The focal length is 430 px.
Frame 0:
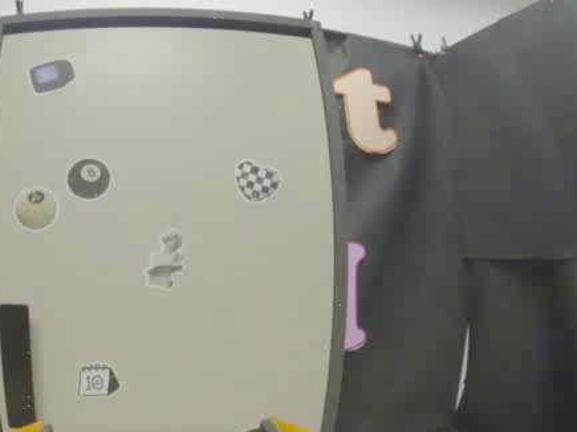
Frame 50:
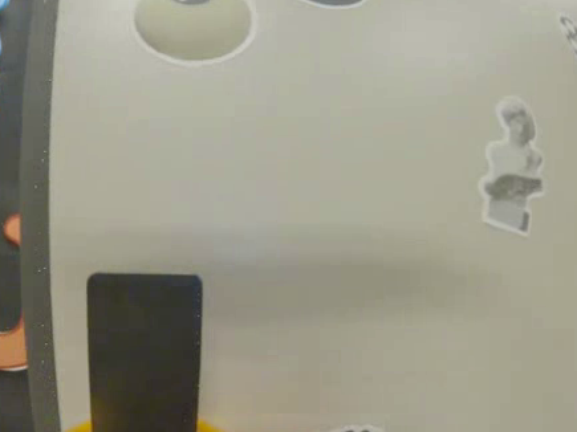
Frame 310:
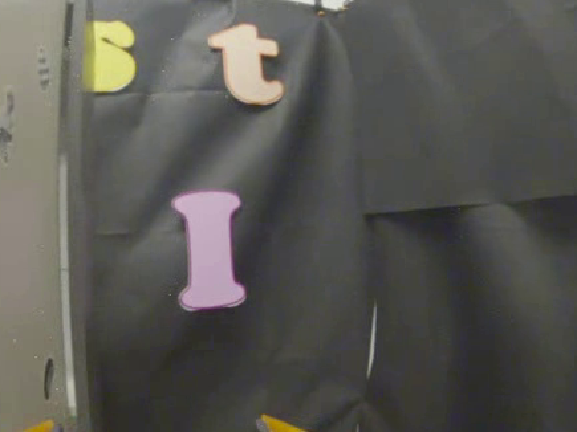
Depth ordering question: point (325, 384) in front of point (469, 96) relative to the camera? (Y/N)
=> N.
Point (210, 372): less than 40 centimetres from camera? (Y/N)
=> N.
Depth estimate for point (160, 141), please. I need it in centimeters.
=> Roughly 96.7 centimetres.
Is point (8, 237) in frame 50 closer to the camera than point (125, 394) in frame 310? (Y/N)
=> Y.
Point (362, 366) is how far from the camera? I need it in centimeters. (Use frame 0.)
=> Roughly 111.7 centimetres.
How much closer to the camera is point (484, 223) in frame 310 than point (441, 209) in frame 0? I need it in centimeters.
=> 42.2 centimetres.
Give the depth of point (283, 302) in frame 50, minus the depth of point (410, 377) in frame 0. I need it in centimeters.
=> -94.0 centimetres.
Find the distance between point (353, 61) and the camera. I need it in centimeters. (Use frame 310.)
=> Roughly 108.6 centimetres.
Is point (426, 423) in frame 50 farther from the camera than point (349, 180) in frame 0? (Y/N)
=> N.
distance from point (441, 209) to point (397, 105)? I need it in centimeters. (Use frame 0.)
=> Roughly 36.5 centimetres.
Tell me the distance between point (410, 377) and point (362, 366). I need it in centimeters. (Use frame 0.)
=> Roughly 15.6 centimetres.
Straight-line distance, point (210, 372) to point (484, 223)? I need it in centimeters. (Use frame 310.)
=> Roughly 73.1 centimetres.
